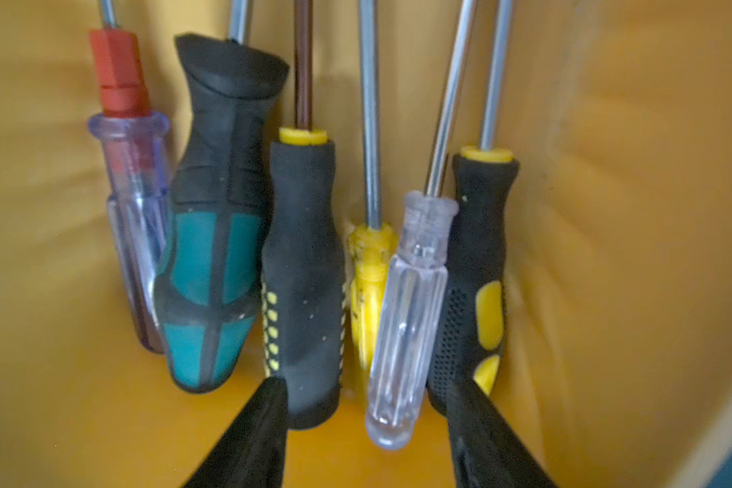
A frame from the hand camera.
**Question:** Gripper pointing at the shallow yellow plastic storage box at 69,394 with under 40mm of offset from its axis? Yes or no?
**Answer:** no

